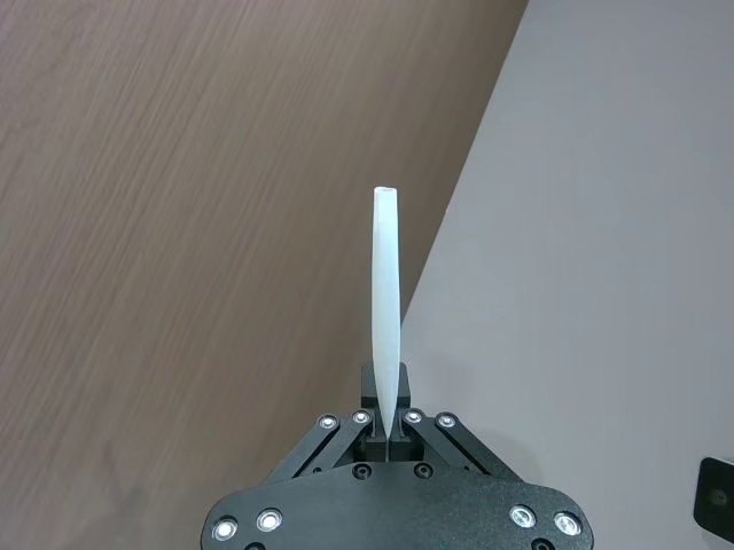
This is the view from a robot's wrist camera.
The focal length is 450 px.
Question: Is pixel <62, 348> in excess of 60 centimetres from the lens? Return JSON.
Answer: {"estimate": false}

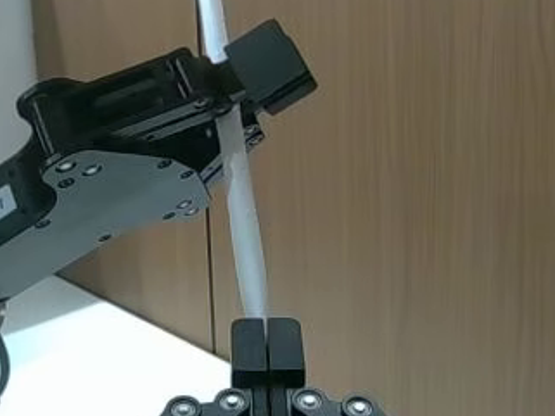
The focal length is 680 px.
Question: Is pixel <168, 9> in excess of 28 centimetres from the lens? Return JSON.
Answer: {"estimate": true}

